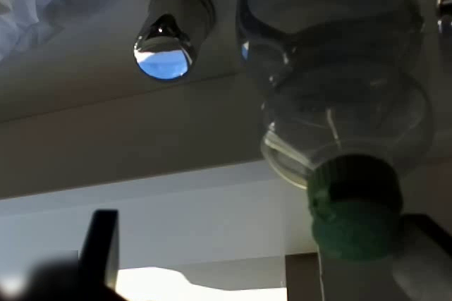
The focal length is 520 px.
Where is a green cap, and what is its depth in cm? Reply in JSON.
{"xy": [351, 185], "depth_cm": 16.3}
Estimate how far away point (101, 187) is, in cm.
35.0
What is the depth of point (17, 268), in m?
0.435
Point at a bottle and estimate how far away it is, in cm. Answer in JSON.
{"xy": [329, 20], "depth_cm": 21.5}
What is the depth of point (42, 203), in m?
0.369
